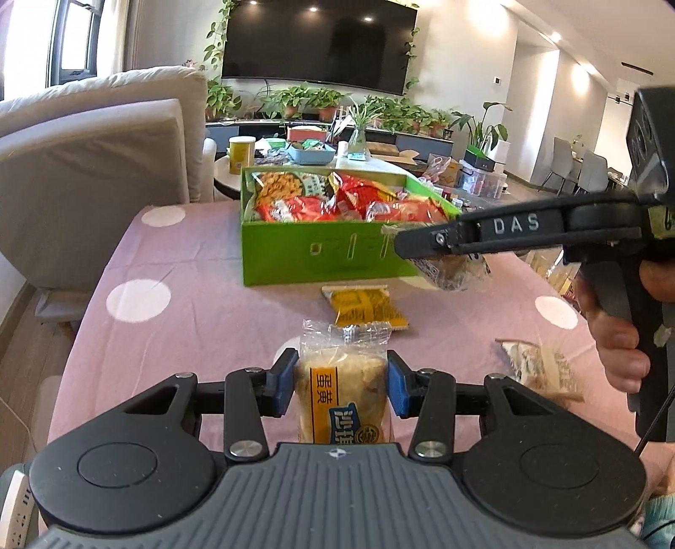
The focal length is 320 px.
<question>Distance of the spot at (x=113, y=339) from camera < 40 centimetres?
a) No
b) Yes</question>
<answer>b</answer>
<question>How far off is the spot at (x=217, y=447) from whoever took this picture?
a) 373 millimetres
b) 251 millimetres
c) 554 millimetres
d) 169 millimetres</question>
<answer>d</answer>
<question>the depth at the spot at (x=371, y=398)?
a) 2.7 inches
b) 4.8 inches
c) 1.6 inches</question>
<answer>b</answer>
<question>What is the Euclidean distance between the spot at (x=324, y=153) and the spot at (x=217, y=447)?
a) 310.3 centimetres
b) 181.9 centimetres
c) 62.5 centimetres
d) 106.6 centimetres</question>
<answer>d</answer>
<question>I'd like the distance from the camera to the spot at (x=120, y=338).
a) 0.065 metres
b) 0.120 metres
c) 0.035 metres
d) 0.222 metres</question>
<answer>d</answer>
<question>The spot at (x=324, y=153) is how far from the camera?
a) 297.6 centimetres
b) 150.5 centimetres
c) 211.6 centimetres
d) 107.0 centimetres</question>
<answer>d</answer>
